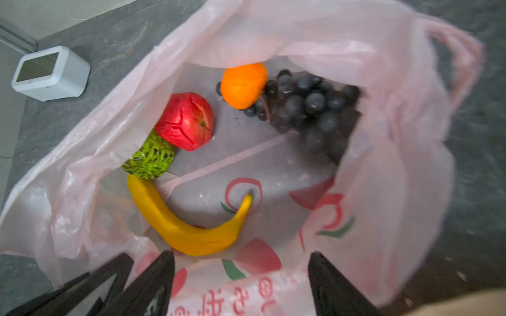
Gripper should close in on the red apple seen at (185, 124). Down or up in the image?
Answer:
up
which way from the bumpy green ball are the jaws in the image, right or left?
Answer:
right
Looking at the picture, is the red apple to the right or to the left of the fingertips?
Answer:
left
